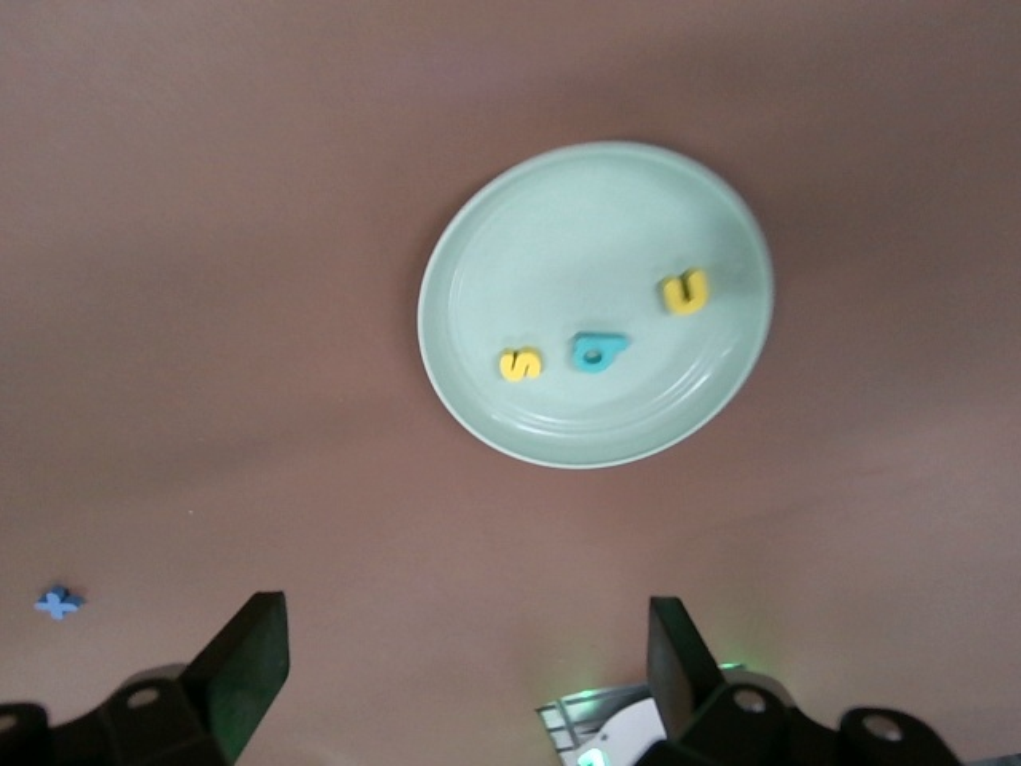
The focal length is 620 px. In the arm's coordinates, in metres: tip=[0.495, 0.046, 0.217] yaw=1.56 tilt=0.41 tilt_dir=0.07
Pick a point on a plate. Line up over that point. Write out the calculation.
Plate: at (554, 259)
Spot straight below the gripper: (477, 297)
Error right in the image ~ 0.044 m
Error up in the image ~ 0.021 m
Image right, in the arm's axes = (cos(yaw), sin(yaw)) = (cos(1.56), sin(1.56)) = (0.011, 1.000)
Image up, in the arm's axes = (-sin(yaw), cos(yaw)) = (-1.000, 0.011)
Move = error right * image right + error up * image up = 0.044 * (0.011, 1.000) + 0.021 * (-1.000, 0.011) = (-0.021, 0.044) m
Target = tip + move = (0.495, 0.046) + (-0.021, 0.044) = (0.474, 0.090) m
Distance to move = sqrt((-0.021)**2 + 0.044**2) = 0.049 m
Lined up before moving (within 0.02 m)? 0.049 >= 0.02, so no
